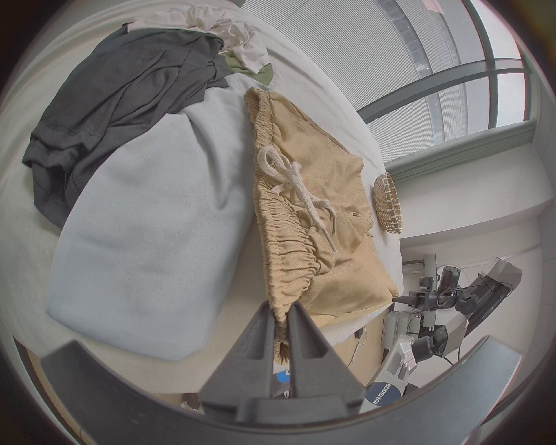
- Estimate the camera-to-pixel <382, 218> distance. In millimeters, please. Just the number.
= 521
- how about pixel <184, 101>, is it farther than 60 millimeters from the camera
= yes
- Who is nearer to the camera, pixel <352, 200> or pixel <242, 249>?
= pixel <242, 249>
